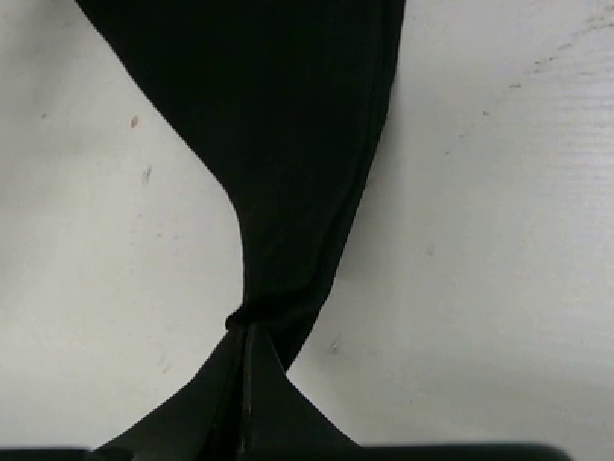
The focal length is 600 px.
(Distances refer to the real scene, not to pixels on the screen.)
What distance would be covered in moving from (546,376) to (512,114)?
82mm

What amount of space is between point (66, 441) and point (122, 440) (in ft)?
0.79

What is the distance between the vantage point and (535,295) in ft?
0.61

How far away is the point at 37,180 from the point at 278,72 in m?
0.16

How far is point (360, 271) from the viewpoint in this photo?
0.22 m

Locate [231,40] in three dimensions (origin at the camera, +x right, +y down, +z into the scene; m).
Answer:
(-0.031, -0.078, 0.248)

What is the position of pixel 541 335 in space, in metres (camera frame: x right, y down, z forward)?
(0.071, 0.032, 0.185)

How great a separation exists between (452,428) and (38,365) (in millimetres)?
216

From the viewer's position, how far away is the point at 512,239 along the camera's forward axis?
7.55 inches

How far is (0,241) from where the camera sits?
1.069 ft

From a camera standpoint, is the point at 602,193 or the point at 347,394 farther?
the point at 347,394

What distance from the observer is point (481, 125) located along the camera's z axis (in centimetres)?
20.0

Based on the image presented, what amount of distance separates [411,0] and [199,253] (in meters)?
0.13

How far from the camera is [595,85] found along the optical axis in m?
0.18

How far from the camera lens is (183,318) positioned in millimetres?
256

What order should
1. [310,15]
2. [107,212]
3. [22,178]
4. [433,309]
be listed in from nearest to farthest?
[433,309]
[310,15]
[107,212]
[22,178]

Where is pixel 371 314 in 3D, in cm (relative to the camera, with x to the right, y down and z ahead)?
(2.3, 3.0, 21.3)

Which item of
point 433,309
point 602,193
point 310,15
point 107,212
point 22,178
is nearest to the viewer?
point 602,193

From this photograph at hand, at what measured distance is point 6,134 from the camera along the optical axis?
33.0cm

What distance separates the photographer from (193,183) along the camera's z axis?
258 millimetres

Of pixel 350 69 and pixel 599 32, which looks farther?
pixel 350 69

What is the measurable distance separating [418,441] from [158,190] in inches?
6.03

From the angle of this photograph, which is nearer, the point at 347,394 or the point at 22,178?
the point at 347,394
